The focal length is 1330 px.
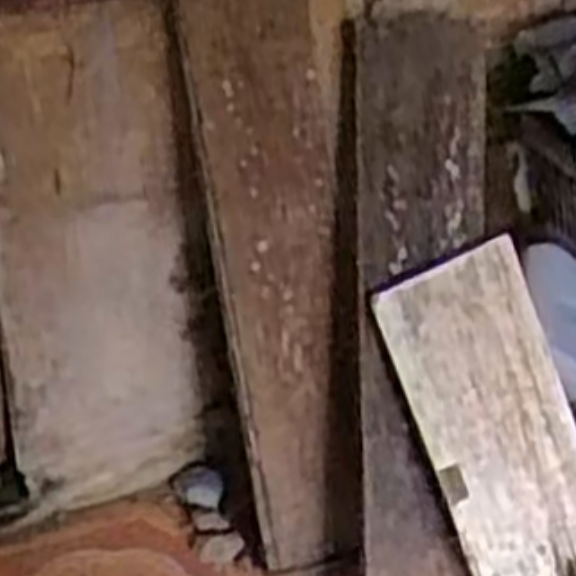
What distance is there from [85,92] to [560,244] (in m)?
0.621

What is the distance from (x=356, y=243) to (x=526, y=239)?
0.870 feet

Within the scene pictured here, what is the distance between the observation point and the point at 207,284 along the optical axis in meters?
1.689

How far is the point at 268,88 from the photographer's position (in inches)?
56.44

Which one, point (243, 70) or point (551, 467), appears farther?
point (551, 467)

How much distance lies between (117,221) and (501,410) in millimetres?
501

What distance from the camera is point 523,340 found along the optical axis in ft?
5.101

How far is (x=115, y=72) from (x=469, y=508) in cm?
64.7

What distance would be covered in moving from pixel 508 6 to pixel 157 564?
82.5cm

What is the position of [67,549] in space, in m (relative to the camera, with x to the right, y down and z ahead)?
(-0.283, 0.337, 1.731)

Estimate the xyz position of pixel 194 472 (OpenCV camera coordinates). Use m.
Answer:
(-0.126, 0.250, 1.813)

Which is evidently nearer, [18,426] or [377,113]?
[377,113]

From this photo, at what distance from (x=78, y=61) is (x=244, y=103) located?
0.593 feet

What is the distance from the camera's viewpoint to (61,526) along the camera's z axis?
175.0 centimetres

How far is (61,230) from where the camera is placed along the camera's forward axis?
5.039ft

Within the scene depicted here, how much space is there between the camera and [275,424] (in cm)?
163.1

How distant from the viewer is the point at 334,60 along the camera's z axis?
144.8cm

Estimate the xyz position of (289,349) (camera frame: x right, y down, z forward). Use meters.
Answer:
(0.002, 0.073, 1.590)

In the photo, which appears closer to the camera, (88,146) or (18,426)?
(88,146)

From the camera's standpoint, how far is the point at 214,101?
142.8 centimetres

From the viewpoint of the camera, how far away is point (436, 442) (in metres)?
1.549
